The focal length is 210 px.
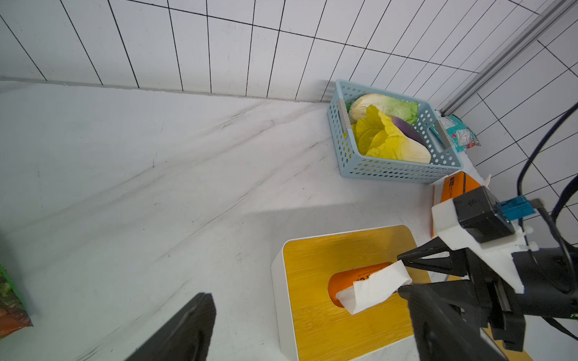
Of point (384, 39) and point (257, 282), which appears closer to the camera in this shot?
point (257, 282)

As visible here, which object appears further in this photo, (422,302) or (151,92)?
(151,92)

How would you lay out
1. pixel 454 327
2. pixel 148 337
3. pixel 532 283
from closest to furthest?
pixel 454 327, pixel 532 283, pixel 148 337

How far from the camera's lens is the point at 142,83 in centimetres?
43.9

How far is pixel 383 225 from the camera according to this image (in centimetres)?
42.9

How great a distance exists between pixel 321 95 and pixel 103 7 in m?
0.444

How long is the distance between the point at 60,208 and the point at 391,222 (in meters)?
0.542

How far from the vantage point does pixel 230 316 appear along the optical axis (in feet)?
0.953

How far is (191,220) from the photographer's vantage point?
13.16 inches

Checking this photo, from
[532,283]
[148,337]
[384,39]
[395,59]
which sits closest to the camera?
[532,283]

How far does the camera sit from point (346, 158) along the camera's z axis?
0.431 m

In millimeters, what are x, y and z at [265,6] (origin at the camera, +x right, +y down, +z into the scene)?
(-42, -292, 380)

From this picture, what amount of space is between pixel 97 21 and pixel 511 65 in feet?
3.219

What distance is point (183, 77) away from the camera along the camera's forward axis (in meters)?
0.448

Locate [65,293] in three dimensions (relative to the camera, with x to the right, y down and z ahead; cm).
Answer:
(-25.9, 12.3, 26.1)

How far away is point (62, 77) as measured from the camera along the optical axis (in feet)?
1.307

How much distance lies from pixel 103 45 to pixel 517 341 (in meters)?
0.642

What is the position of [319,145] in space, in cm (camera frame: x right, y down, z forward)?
(7.2, -7.4, 48.3)

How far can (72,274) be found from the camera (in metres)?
0.270

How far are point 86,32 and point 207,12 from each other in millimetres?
191

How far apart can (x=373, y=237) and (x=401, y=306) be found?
0.085 meters

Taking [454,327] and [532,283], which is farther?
[532,283]

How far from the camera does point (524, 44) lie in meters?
0.546
